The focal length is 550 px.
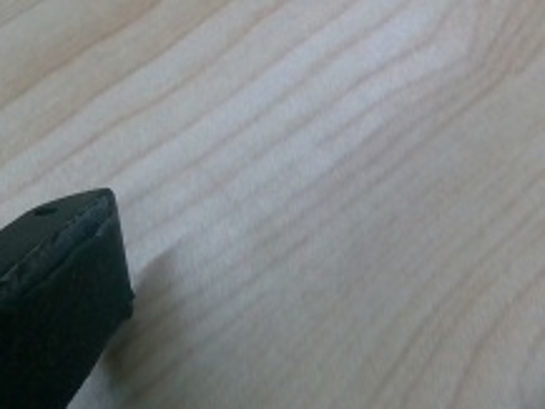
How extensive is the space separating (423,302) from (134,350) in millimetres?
57

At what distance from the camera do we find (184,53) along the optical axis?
5.59 inches

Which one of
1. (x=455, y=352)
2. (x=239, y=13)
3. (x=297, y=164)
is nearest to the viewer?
(x=455, y=352)

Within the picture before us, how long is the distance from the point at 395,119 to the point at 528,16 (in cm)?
4.8

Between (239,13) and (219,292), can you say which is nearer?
(219,292)

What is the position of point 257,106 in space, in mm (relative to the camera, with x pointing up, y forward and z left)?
(23, 132, 3)

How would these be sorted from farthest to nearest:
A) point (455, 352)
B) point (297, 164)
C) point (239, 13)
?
1. point (239, 13)
2. point (297, 164)
3. point (455, 352)

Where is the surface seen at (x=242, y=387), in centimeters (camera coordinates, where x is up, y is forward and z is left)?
(-3.5, 10.5, 0.5)

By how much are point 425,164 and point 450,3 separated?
0.05m

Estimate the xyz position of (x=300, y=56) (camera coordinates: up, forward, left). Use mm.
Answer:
(37, 138, -7)

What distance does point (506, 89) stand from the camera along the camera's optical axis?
0.13 m

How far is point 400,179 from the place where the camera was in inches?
4.69

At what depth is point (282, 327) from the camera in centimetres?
10.8

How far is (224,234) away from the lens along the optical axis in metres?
0.12

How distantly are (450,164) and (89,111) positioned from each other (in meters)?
0.09

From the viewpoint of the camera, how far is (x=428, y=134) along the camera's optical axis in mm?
123

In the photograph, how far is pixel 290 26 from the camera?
0.14 metres

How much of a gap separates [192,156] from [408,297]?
0.191 ft

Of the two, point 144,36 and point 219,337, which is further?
point 144,36

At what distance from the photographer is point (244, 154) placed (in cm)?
12.7

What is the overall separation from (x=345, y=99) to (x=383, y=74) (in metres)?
0.01

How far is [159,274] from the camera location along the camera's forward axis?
0.12m

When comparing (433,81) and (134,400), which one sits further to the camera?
(433,81)
